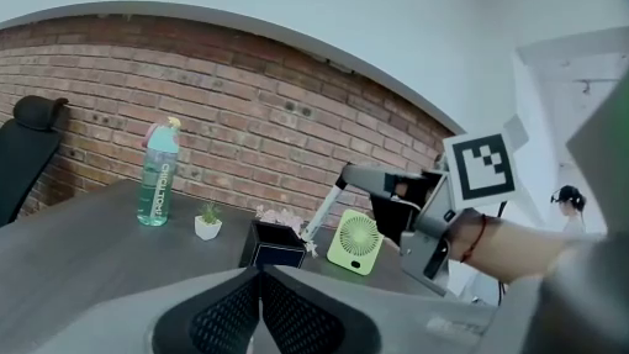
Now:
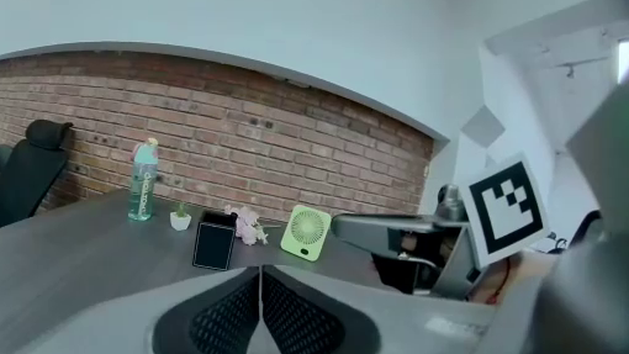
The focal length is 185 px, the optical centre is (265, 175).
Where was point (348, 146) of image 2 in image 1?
[387, 142]
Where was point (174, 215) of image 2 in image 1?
[200, 220]
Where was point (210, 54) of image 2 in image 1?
[244, 22]
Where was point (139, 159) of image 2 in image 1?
[154, 146]
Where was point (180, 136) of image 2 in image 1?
[200, 118]
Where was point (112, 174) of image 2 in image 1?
[114, 161]
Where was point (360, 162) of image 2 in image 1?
[397, 161]
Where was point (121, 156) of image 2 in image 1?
[126, 139]
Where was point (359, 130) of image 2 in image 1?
[398, 126]
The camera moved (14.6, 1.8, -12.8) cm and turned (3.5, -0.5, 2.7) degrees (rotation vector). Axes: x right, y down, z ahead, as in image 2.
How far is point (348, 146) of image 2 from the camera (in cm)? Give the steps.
Same point in image 1: (387, 142)
Lens distortion: too large to triangulate
Depth: about 92.1 cm
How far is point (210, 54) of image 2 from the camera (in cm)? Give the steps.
Same point in image 1: (244, 22)
Lens distortion: too large to triangulate
Depth: about 71.0 cm
